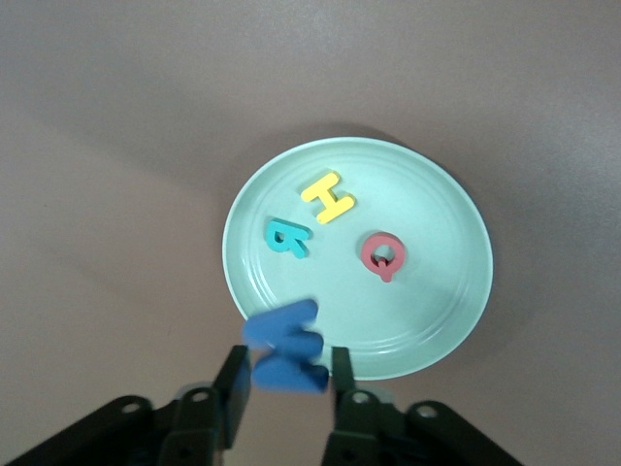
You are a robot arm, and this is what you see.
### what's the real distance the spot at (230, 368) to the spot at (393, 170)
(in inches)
Just about 7.0 in.

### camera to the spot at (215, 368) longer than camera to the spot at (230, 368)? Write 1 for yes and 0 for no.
1

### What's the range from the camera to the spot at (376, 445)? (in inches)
The depth is 3.5 in.

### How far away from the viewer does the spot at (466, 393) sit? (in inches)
Looks like 13.0 in.

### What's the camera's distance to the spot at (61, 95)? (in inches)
The depth is 11.9 in.

